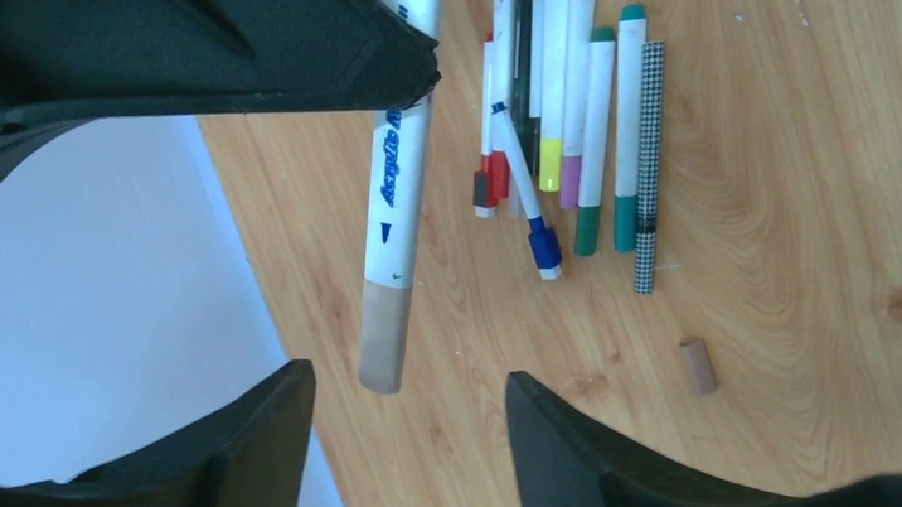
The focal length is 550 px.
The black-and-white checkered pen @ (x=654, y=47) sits 8.6 in from the gripper's fingertips.
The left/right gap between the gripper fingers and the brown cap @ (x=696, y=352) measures 6.1 in to the right.
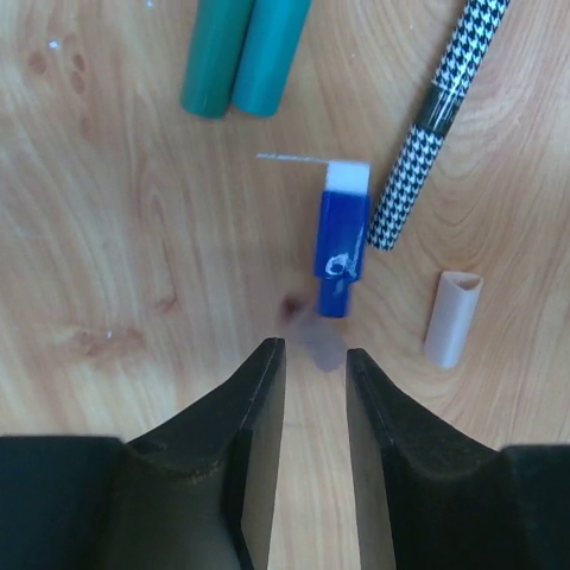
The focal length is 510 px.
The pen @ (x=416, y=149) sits 2.5 in from the gripper's fingertips.
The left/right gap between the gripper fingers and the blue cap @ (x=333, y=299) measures 0.2 in to the right.
